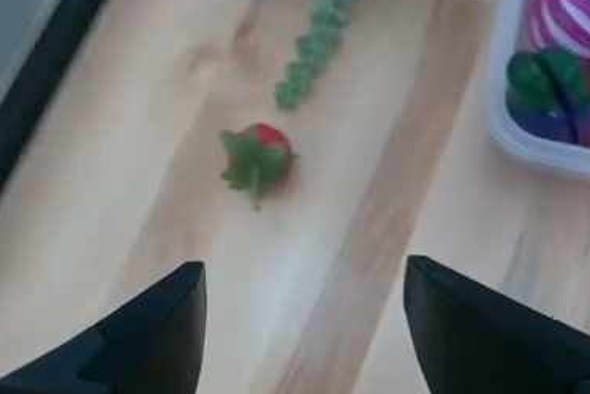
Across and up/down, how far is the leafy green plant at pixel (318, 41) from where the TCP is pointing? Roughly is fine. right: 0.02 meters, then up: 0.04 meters
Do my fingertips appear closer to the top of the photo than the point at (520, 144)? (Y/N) N
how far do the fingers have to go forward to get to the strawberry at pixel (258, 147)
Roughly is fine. about 0.13 meters
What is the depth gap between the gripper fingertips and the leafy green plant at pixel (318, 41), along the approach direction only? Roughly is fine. about 0.19 meters
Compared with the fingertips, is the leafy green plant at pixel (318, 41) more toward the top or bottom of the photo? top
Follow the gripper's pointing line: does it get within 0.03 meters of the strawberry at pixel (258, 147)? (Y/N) Y
